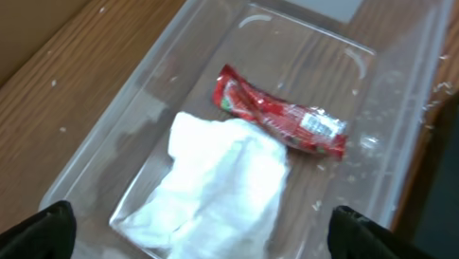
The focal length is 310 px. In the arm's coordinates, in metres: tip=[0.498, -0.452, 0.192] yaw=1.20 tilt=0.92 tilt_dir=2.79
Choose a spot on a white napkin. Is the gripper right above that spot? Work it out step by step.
White napkin: pixel (205, 217)
Where the gripper would land: (207, 244)
Gap right in the image ≈ -0.002 m
Gap up in the image ≈ 0.021 m
Image right, in the arm's axes = (cos(yaw), sin(yaw)) = (cos(1.20), sin(1.20)) = (0.362, 0.932)
Image up, in the arm's axes = (-sin(yaw), cos(yaw)) = (-0.932, 0.362)
Move = gap right × image right + gap up × image up = -0.002 × (0.362, 0.932) + 0.021 × (-0.932, 0.362) = (-0.020, 0.006) m
New position = tip + move = (0.498, -0.452) + (-0.020, 0.006) = (0.478, -0.446) m
Distance to move = √((-0.020)² + 0.006²) = 0.021 m
Lined up (within 0.02 m)? 0.021 ≥ 0.02, so no
